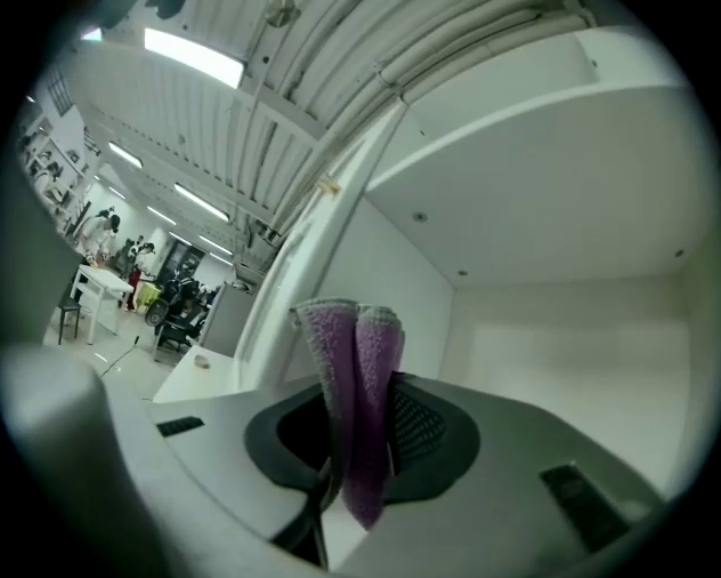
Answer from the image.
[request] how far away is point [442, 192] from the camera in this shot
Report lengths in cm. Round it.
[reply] About 13 cm from the camera.
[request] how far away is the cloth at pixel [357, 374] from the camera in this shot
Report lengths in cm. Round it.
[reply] About 9 cm from the camera.
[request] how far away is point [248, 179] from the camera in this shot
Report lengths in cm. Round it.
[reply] About 198 cm from the camera.
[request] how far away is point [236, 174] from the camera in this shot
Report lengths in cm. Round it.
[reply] About 183 cm from the camera.
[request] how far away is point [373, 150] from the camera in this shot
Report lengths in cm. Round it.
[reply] About 18 cm from the camera.
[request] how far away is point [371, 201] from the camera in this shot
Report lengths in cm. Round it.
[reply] About 17 cm from the camera.
